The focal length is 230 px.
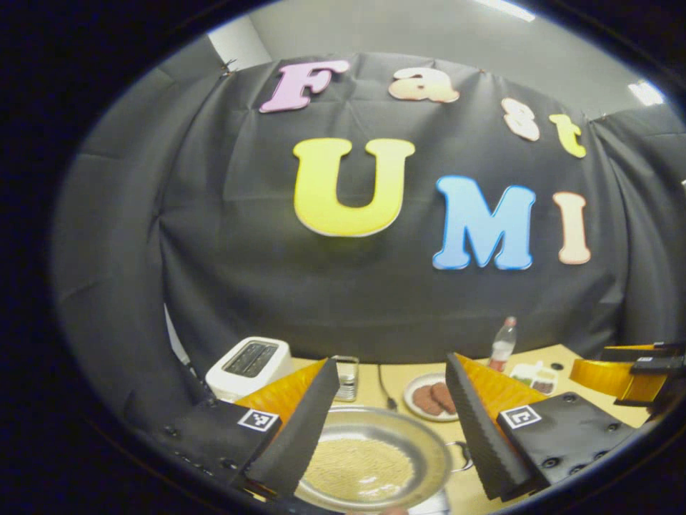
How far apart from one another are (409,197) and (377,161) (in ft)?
0.49

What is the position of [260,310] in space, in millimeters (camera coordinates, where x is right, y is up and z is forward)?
(-268, -184, 676)

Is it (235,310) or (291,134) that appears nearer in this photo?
(291,134)

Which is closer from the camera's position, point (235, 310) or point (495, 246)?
point (495, 246)

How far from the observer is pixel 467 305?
609mm

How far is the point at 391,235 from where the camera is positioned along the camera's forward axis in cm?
60.8

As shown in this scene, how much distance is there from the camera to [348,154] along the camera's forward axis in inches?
23.49

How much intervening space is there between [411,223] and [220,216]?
0.58 m

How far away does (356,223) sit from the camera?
1.996ft

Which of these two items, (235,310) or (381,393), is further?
(235,310)

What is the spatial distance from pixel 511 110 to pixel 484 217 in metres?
0.56

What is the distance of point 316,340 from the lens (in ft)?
2.23

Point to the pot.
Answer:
[376, 458]

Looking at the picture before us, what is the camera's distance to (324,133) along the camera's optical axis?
0.59 m

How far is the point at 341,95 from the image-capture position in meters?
0.58

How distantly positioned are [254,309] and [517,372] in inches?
34.07

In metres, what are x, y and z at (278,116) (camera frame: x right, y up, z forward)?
(-0.240, 0.516, 0.596)

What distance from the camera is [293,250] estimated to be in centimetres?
63.4
